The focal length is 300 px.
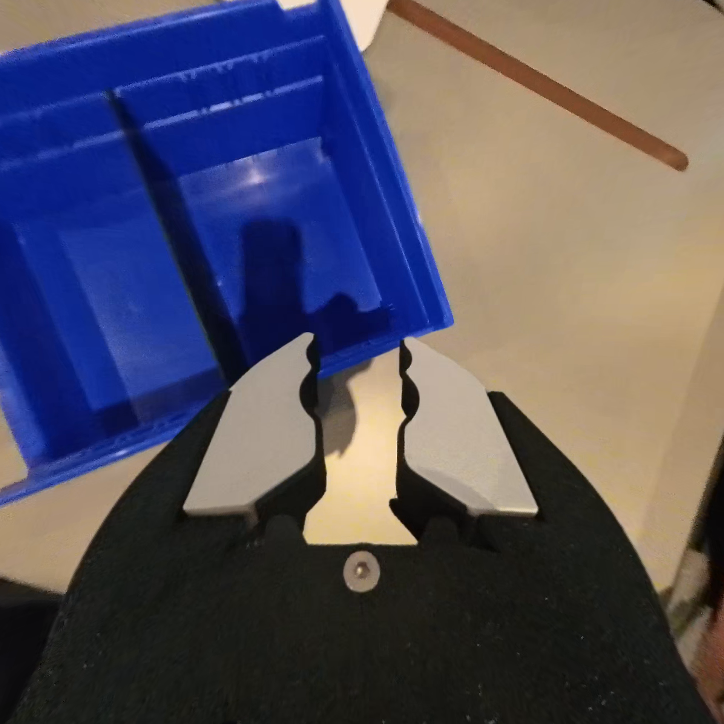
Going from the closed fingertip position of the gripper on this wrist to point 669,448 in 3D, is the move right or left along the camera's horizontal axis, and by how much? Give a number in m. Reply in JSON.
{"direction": "right", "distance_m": 0.323}

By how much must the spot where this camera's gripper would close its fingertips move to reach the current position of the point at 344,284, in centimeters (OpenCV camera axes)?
(-1.5, -6.0, 13.4)

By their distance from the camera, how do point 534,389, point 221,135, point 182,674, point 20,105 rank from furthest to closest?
point 534,389 → point 221,135 → point 20,105 → point 182,674

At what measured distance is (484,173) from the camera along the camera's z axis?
0.294 meters

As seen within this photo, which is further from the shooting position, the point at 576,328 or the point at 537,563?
the point at 576,328

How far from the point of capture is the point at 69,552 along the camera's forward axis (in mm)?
252

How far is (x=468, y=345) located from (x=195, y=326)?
24.8cm

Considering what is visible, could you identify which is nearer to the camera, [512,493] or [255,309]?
[512,493]

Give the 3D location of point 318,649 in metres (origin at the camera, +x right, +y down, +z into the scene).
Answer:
(-0.006, 0.038, 0.041)

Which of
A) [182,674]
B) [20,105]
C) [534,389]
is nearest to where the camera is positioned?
[182,674]

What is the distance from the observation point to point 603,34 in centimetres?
30.7

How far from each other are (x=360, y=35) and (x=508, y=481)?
382 millimetres

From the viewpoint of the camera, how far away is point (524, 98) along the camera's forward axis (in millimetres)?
298

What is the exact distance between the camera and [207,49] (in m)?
0.182

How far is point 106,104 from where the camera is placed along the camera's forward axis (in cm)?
18.8

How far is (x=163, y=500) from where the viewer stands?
6.2 cm

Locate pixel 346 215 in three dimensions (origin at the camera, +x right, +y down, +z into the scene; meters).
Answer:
(-0.014, -0.133, 0.277)

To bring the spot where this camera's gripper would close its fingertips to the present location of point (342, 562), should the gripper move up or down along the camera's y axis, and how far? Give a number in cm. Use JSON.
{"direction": "down", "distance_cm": 4.3}

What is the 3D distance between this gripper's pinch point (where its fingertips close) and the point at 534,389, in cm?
23.7

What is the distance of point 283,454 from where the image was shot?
0.072 meters

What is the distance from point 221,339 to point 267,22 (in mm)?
206

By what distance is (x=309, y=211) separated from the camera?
10.74 inches

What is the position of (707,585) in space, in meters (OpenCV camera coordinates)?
(0.369, 0.239, 0.324)

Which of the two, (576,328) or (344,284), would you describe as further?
(576,328)

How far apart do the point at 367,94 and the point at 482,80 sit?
0.644 ft

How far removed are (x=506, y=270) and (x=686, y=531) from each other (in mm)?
337

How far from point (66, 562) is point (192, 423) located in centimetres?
30.3
